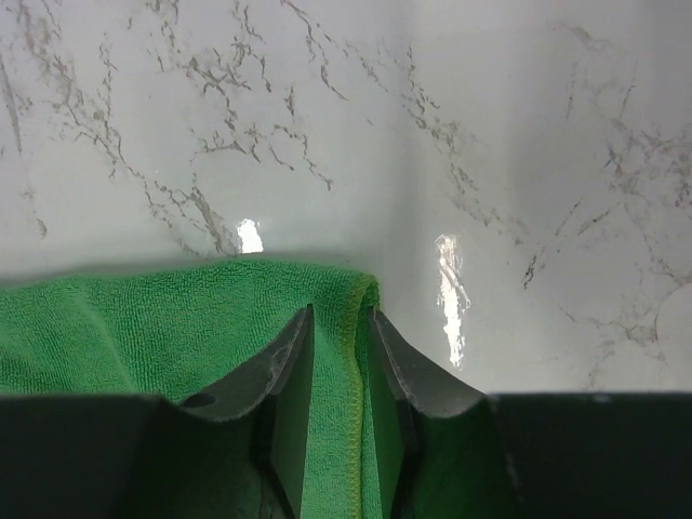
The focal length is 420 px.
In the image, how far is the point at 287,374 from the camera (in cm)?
9.0

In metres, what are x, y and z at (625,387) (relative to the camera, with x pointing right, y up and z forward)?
(0.114, -0.052, 0.170)

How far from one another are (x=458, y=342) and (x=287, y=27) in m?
0.138

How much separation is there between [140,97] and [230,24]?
46mm

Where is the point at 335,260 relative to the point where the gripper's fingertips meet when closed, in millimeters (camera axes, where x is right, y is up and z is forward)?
(-1, 21, 22)

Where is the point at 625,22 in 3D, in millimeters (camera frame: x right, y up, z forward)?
(96, 81, 142)

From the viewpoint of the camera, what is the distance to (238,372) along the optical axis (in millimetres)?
91

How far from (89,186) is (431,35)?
14.9 cm

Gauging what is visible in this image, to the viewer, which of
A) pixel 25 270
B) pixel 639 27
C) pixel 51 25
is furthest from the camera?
pixel 25 270

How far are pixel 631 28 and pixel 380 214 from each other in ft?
0.348

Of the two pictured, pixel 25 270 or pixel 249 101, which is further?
pixel 25 270

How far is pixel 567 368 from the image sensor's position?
171 mm

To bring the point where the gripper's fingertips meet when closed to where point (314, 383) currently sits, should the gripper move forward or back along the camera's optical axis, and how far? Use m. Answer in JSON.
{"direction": "forward", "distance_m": 0.028}

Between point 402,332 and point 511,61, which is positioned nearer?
point 511,61

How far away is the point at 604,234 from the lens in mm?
158

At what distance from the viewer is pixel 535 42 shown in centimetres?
14.6

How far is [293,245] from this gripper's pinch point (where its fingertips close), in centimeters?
4.0

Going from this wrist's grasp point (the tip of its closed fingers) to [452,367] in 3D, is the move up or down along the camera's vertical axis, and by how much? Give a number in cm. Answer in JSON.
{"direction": "down", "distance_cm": 2.4}

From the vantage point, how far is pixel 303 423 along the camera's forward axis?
0.376ft

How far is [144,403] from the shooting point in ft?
0.113

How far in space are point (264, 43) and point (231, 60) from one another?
0.014m

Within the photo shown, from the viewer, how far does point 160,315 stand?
17.0 centimetres

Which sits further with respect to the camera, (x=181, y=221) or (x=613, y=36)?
(x=181, y=221)

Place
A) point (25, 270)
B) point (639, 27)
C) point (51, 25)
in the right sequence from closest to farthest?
point (639, 27), point (51, 25), point (25, 270)

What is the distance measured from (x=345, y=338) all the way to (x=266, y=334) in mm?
31

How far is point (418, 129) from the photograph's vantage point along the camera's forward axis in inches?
6.17

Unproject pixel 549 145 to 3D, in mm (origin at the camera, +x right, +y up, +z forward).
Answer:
(75, 42, 153)
